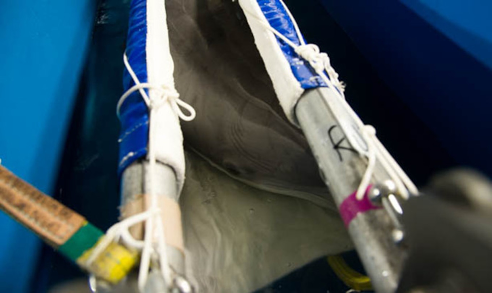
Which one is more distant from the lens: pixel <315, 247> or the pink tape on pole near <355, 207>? Pixel <315, 247>
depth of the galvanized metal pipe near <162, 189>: 51.2cm
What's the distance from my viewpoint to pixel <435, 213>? 33.0cm
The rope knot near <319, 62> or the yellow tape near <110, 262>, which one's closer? The yellow tape
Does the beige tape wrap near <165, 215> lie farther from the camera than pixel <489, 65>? No
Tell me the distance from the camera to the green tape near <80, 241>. 43.8cm
